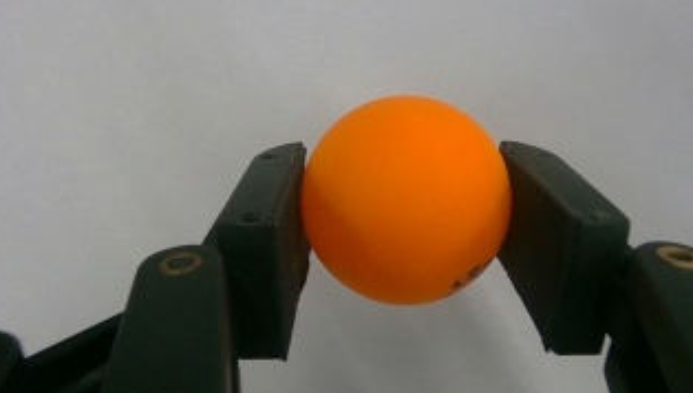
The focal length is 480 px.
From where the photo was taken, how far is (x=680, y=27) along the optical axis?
0.522ft

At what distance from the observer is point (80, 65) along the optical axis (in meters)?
0.189

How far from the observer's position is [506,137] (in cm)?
16.4

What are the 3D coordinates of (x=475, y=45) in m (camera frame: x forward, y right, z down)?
(0.169, 0.046, -0.054)

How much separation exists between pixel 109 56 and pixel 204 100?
0.043 m

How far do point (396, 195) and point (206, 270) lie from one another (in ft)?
0.115

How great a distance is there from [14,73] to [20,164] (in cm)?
3.6

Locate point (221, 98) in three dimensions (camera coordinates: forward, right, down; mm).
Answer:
(180, -46, -36)

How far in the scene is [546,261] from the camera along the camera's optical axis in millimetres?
82

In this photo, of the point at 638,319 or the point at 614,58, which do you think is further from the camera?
the point at 614,58

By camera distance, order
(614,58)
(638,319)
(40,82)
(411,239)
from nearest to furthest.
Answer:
(638,319)
(411,239)
(614,58)
(40,82)

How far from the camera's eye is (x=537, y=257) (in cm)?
8.5

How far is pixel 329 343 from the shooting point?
0.166 metres

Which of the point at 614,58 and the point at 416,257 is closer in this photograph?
the point at 416,257

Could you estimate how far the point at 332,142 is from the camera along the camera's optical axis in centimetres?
9.6

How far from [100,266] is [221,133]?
0.217 feet

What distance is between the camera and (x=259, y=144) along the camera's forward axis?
17.6 centimetres

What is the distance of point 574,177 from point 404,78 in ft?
0.310

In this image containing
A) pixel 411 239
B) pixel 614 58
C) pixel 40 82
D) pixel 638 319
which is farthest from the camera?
pixel 40 82

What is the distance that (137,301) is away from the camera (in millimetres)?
67

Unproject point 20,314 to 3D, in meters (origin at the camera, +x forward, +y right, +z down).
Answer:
(0.183, -0.121, 0.044)

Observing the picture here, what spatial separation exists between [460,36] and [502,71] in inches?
0.78
